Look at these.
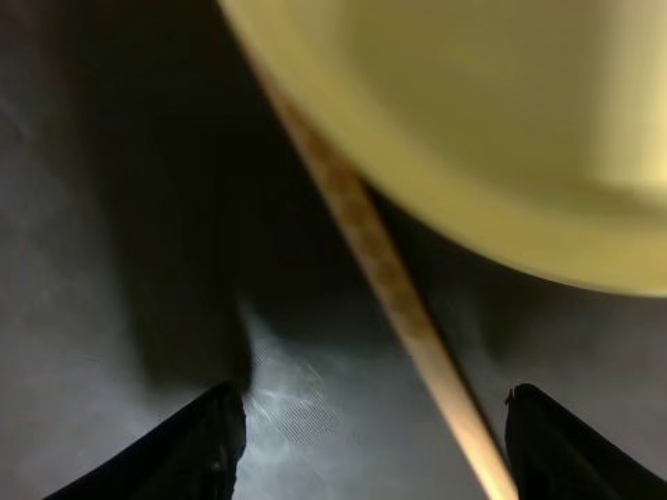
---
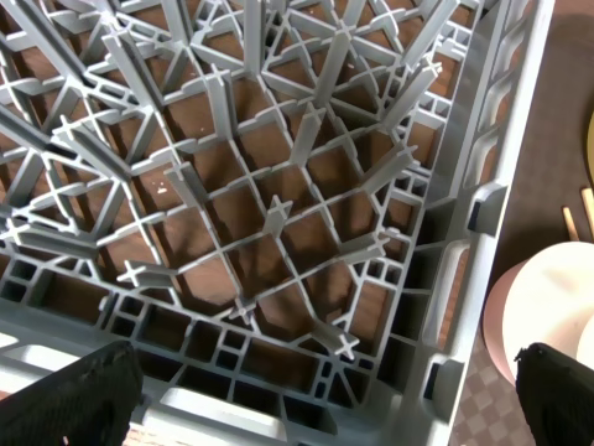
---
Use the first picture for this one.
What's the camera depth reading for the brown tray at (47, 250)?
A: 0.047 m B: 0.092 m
B
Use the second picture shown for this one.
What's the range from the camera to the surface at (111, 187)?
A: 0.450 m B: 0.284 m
B
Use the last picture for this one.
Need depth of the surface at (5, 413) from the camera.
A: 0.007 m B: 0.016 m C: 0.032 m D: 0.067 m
D
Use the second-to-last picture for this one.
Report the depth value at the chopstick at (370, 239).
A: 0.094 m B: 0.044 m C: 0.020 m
A
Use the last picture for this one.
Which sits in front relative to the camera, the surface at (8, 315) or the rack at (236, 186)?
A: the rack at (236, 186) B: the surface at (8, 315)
B
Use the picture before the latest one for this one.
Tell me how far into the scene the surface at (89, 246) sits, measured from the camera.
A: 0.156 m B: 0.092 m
B
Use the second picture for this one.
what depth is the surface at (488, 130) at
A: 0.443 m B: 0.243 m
B
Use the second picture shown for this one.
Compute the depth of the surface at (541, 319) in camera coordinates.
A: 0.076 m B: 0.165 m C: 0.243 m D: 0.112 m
C
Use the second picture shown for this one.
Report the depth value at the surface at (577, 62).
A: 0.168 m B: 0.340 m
B
